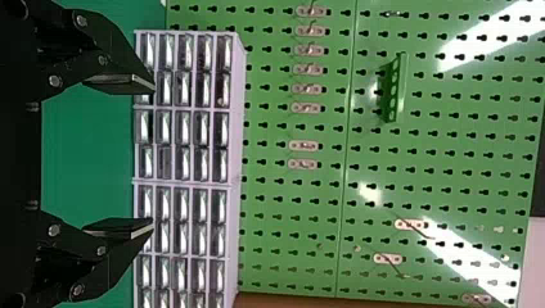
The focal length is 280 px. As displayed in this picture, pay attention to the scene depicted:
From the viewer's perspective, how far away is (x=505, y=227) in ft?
2.309

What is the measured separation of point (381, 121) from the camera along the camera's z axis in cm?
70.2

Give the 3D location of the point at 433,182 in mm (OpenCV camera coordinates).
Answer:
(410, 68, 708)

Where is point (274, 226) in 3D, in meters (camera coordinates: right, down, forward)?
(0.001, 0.189, 0.748)

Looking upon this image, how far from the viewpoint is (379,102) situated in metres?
0.698

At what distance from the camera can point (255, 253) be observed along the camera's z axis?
0.754 meters

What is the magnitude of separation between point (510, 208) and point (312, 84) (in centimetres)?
59.6

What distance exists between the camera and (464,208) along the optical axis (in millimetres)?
718

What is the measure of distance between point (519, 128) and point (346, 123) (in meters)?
0.425

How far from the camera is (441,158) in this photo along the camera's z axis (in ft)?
2.302

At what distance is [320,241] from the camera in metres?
0.741

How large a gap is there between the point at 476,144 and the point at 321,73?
1.404 ft

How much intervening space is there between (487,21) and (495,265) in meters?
0.617

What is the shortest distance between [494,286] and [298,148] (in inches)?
24.67

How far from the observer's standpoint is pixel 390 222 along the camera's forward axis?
72.7cm

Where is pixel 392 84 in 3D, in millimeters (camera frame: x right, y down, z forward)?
(290, -177, 674)

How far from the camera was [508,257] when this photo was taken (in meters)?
0.710

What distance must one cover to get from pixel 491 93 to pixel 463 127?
0.106 metres
